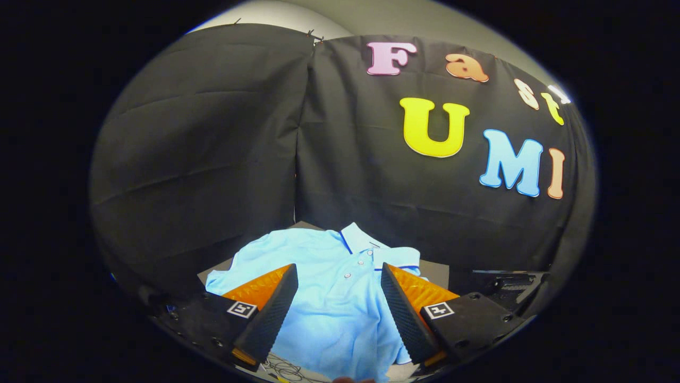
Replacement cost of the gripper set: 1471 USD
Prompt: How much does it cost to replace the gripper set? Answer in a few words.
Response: 1471 USD

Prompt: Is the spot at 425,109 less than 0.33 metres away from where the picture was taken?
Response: Nope

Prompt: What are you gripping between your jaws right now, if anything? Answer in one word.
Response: Nothing

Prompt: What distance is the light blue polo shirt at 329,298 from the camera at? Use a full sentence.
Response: The light blue polo shirt at 329,298 appears at a camera distance of 0.178 metres.

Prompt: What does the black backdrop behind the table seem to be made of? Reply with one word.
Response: Fabric

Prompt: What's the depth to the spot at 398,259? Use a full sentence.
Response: The spot at 398,259 lies at roughly 0.259 metres from the camera.

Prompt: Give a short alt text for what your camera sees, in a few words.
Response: Open gripper over a light blue polo shirt

